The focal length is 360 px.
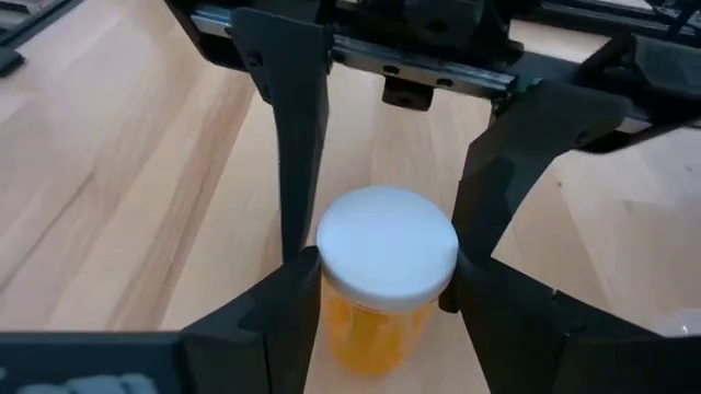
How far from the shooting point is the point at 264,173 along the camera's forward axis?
0.226 m

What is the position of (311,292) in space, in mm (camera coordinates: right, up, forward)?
(-10, -23, 87)

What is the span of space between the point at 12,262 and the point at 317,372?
0.154 metres

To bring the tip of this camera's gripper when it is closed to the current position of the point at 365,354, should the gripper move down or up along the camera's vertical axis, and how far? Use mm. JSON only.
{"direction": "down", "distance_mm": 41}

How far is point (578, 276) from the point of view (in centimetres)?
20.9

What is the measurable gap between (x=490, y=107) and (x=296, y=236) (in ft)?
0.835

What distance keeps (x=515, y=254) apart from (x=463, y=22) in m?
0.150

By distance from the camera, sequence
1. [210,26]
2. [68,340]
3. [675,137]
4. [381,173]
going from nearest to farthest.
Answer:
[68,340]
[210,26]
[381,173]
[675,137]

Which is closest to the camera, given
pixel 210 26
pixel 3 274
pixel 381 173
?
pixel 210 26

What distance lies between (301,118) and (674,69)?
0.382 ft

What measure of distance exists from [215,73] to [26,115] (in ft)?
0.410

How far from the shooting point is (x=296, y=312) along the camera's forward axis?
7.5 centimetres

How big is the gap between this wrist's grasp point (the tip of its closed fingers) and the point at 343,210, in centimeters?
2.4

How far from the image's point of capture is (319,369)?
15.7cm

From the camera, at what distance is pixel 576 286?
20.5cm

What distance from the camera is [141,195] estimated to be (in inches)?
7.91

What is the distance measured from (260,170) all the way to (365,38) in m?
0.122

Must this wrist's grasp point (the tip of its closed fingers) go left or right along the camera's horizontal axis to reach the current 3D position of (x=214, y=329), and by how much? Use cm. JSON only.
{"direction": "left", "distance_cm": 3.3}

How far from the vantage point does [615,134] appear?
0.141 m

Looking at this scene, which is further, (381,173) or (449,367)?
(381,173)

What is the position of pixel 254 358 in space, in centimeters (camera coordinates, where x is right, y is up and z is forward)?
(-1.5, -2.4, 5.4)

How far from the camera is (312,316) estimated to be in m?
0.090

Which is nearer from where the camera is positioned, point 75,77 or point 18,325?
point 18,325

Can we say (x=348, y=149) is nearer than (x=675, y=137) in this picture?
Yes

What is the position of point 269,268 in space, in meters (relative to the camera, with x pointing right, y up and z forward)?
(-0.043, -0.036, 0.184)

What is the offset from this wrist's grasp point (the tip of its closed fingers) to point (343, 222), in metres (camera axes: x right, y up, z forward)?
(-0.013, 0.011, 0.010)

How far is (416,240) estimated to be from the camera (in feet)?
0.378
